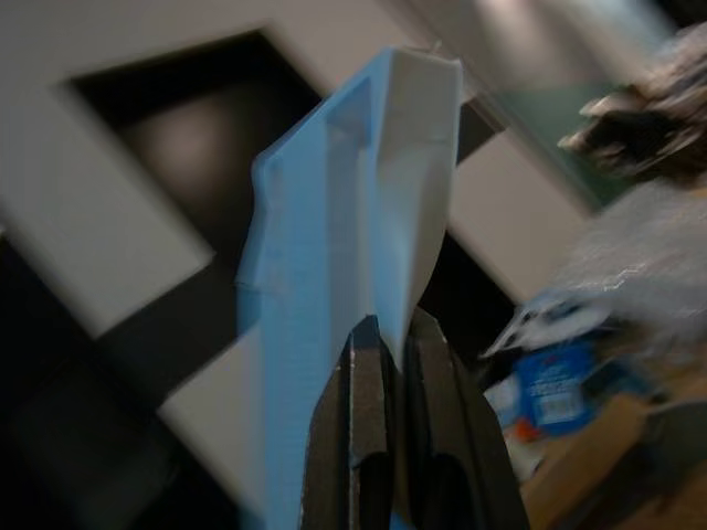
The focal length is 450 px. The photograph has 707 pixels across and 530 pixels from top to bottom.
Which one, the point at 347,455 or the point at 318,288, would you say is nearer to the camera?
the point at 347,455

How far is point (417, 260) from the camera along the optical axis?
0.316 feet

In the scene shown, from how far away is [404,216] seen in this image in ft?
0.319

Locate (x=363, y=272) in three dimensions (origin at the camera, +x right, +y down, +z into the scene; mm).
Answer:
(4, 4, 133)

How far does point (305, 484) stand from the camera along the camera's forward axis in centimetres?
6.6

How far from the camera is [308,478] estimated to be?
0.218 feet

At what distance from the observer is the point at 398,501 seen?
77 mm

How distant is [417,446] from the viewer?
71mm

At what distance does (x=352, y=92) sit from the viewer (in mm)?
130

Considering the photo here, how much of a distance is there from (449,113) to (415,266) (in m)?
0.041

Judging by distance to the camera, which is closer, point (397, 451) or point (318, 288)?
point (397, 451)

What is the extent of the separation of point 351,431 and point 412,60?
0.084m

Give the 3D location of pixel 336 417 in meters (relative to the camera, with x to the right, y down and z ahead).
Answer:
(-0.003, 0.026, 0.073)

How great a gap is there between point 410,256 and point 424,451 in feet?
0.130

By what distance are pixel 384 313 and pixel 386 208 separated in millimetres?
23

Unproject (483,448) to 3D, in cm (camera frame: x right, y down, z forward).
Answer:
(2.0, 3.0, 6.9)

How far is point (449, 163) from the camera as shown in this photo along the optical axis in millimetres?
107

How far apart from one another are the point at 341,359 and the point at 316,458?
0.019m

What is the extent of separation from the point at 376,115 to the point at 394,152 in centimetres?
1.2

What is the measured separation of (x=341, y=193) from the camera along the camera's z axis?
0.143m
